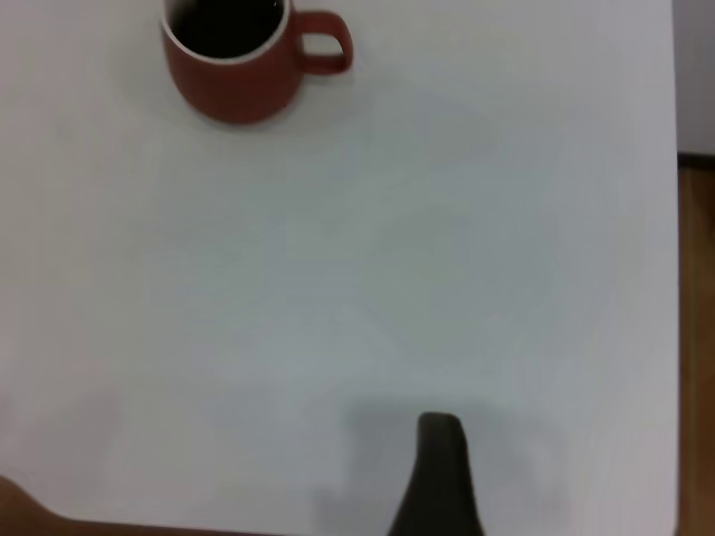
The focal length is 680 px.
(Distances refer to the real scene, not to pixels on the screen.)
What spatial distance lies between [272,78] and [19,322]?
0.237 metres

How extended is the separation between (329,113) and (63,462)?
1.003ft

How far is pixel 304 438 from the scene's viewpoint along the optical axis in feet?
1.514

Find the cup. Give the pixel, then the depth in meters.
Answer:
(229, 84), 0.439 meters

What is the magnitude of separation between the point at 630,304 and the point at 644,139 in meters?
0.130

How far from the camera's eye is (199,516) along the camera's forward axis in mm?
448

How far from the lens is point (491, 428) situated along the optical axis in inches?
18.56

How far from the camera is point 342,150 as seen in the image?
0.507 metres

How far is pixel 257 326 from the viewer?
475 millimetres

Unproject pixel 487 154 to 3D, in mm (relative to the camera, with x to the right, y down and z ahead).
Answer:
(103, -90, 514)

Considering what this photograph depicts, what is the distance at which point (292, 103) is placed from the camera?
512 mm

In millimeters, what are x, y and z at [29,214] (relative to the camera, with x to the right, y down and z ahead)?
(-226, -41, 481)

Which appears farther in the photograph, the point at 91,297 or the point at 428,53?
the point at 428,53

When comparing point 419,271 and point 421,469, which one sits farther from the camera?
point 419,271

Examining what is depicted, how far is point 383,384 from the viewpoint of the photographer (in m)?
0.472

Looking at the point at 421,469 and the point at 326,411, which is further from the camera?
the point at 326,411

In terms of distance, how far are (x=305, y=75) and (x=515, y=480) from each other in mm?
331

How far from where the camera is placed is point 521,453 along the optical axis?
1.541ft
